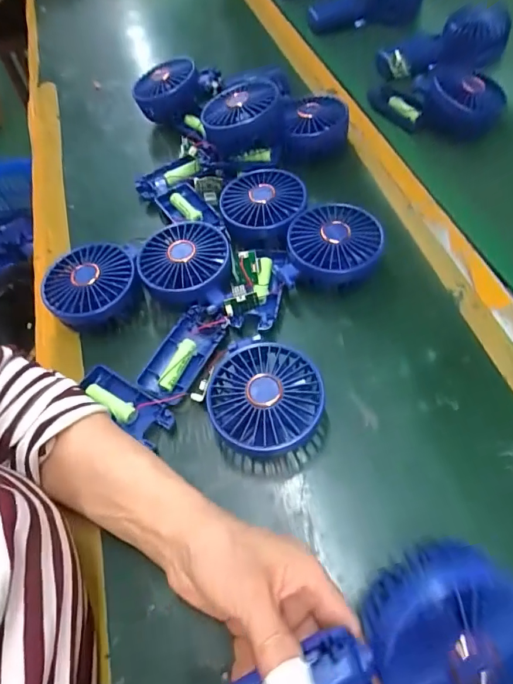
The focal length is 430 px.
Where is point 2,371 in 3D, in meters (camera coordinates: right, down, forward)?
(-0.180, 0.021, 0.304)

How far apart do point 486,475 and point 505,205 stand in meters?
0.54

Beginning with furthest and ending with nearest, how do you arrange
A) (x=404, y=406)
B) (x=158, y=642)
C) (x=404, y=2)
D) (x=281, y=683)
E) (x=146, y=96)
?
(x=404, y=2), (x=146, y=96), (x=404, y=406), (x=158, y=642), (x=281, y=683)

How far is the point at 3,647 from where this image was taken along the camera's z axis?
17.7 cm

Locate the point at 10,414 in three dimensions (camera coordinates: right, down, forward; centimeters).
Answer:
(-17.1, 5.1, 29.9)

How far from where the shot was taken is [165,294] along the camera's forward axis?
1.297 ft

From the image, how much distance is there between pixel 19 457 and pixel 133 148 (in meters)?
0.46

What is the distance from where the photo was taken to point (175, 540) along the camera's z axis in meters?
0.25

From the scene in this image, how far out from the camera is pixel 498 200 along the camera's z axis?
0.68 m

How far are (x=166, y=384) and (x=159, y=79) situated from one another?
1.374 feet

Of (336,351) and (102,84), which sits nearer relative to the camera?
(336,351)

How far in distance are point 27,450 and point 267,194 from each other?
1.006 ft

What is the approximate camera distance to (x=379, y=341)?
1.228 feet

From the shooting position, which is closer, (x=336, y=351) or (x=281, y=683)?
(x=281, y=683)

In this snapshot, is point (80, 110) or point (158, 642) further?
point (80, 110)

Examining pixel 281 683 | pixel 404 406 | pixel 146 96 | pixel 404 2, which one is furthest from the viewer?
pixel 404 2

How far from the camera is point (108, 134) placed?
2.036 feet

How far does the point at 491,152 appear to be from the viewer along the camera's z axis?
60.0 cm

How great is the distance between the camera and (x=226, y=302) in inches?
15.11

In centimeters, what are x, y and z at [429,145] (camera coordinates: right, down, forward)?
(23.3, -26.4, 57.8)

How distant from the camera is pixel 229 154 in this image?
48.9 centimetres

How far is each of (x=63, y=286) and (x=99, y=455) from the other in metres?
0.19

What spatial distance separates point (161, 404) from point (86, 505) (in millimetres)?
97
